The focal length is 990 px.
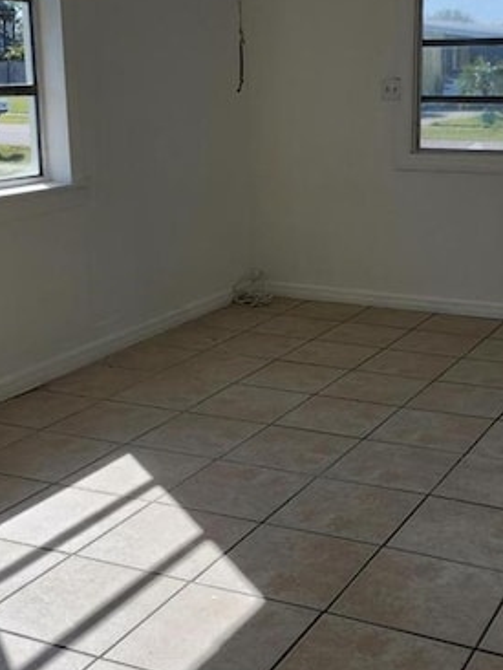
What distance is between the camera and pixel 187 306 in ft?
17.3

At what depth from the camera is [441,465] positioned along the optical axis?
10.9 ft

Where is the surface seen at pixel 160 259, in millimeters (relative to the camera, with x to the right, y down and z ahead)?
(-454, -387, 4999)

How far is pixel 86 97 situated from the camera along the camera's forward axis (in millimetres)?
4343

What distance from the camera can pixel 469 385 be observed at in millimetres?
4137

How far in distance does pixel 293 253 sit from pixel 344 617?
3.42m

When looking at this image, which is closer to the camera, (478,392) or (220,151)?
(478,392)

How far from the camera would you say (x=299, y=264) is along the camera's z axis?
18.6 feet

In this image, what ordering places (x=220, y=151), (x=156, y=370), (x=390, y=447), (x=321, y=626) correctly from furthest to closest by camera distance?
(x=220, y=151) → (x=156, y=370) → (x=390, y=447) → (x=321, y=626)

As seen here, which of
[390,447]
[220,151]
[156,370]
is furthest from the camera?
[220,151]

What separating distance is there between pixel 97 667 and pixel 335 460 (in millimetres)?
1305

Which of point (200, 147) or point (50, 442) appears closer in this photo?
point (50, 442)

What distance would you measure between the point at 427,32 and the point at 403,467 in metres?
2.66

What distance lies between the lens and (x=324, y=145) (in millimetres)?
5403

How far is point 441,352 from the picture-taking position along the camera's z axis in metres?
4.61

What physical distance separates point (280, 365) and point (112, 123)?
1.34m

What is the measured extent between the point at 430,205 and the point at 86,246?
1852 millimetres

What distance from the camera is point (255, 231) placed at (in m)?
5.75

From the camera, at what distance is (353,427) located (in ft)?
12.2

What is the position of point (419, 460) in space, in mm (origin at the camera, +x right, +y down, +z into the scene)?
(578, 425, 3377)

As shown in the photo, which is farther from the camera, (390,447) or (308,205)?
(308,205)

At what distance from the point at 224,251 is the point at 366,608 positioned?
10.7 ft

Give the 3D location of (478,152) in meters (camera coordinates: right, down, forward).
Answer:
(1.18, -0.95, 5.02)
